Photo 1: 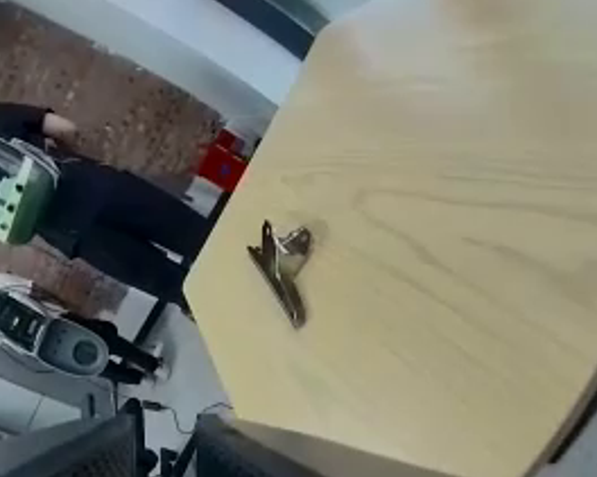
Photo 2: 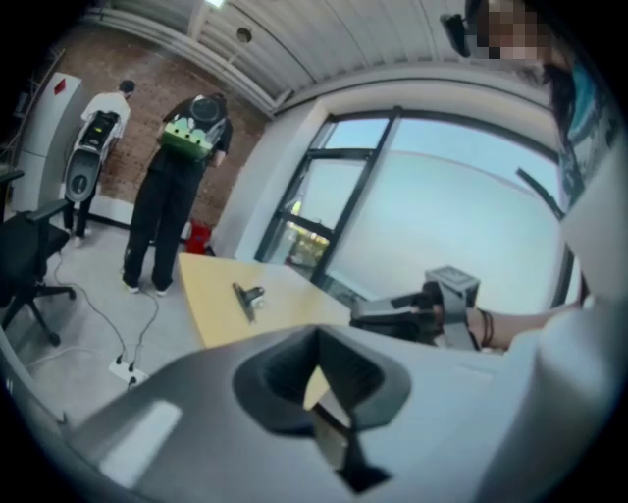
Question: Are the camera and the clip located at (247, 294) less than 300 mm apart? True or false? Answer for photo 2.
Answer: false

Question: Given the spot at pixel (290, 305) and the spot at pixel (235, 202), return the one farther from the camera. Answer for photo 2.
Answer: the spot at pixel (235, 202)

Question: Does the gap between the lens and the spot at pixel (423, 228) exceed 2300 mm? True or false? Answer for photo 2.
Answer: false

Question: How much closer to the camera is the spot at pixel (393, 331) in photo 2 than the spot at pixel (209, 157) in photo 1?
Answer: 1802 mm

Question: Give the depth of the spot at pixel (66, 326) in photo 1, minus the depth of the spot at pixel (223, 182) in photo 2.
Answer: -503 mm

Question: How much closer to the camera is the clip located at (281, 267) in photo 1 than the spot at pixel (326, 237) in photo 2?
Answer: 961 mm

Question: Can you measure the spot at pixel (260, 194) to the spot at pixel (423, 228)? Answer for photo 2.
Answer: 1705 mm

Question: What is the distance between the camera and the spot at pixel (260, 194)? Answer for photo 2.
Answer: 1645 mm

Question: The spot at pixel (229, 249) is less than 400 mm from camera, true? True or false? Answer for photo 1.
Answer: false

